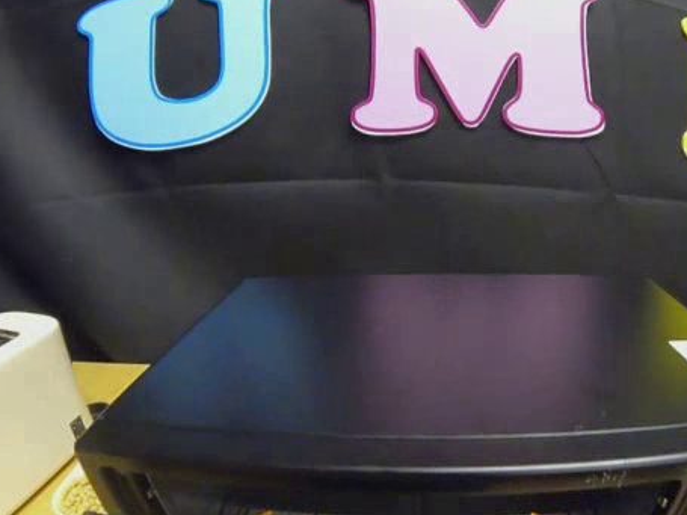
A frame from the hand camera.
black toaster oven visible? yes
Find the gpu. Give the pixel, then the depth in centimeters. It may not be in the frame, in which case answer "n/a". n/a
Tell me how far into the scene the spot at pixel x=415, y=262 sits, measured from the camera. 68.9 centimeters
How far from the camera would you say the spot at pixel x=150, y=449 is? 17.2 centimeters
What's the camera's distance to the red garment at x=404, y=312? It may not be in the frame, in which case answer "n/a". n/a
